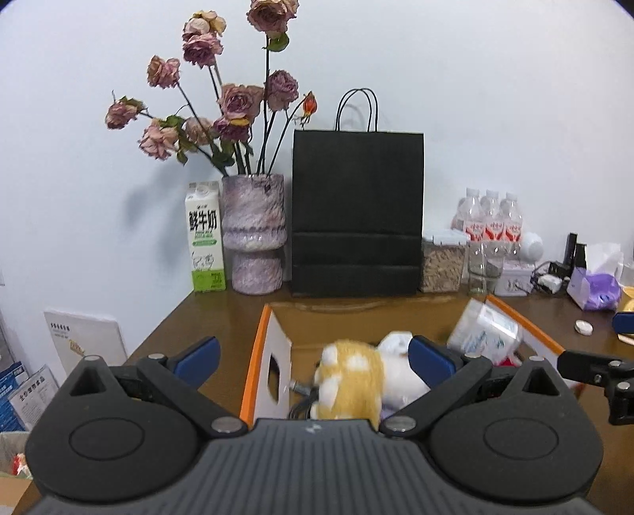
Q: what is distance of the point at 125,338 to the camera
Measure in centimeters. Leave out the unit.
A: 78.4
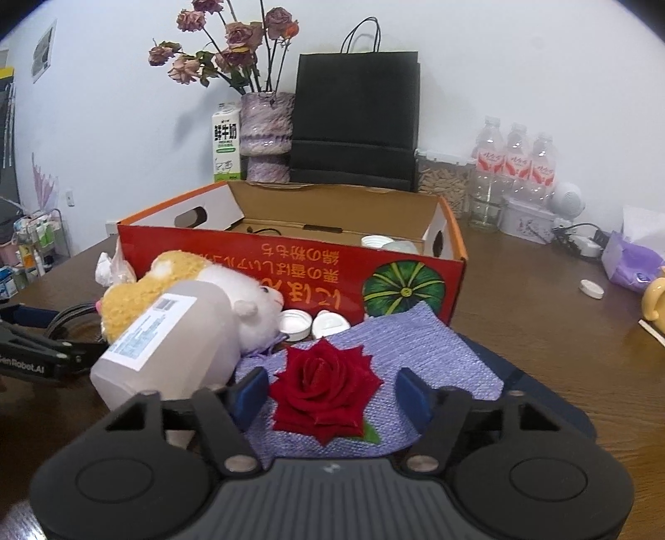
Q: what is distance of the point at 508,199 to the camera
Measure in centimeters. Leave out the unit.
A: 50.4
